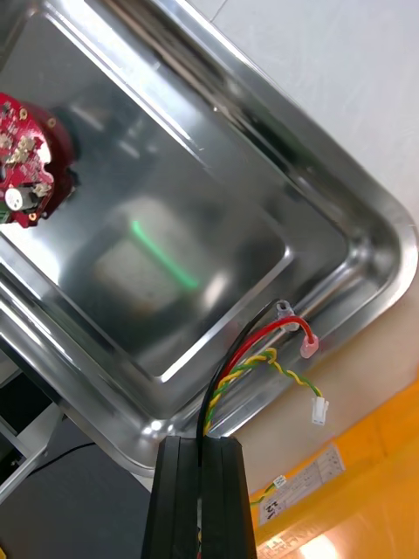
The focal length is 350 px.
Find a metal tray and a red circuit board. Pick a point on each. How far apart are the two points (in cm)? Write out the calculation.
Metal tray: at (192, 190), depth ≈ 23.1 cm
Red circuit board: at (32, 150), depth ≈ 23.3 cm
Offset across the image ≈ 11.3 cm
Depth offset = 23.3 − 23.1 = 0.2 cm
Total distance = √(offset across the image² + depth offset²) = √(11.3² + 0.2²) = 11.3 cm
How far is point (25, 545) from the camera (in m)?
0.98
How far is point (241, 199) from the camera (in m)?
0.23
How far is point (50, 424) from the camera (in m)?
0.58
